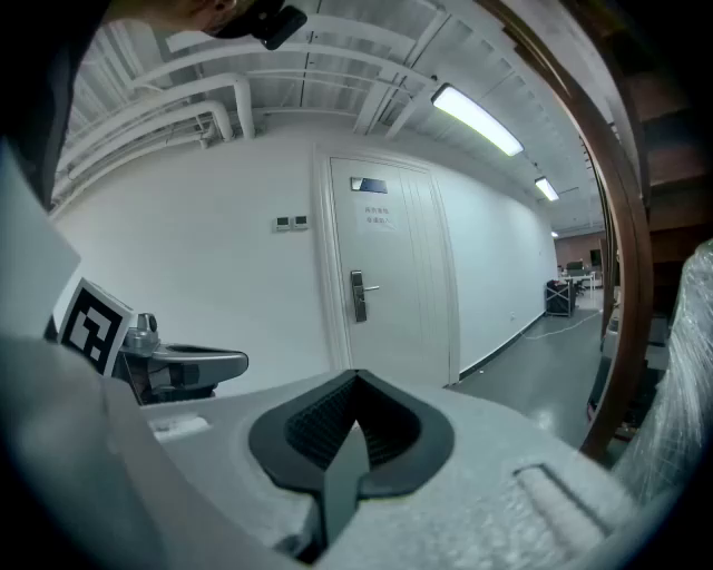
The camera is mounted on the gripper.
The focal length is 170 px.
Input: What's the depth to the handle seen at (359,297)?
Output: It's about 107 cm away.
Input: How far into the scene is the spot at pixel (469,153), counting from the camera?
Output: Close to 154 cm.
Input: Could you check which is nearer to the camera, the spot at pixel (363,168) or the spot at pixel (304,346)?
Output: The nearer one is the spot at pixel (304,346).
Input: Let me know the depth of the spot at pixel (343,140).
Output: Somewhere near 105 cm.
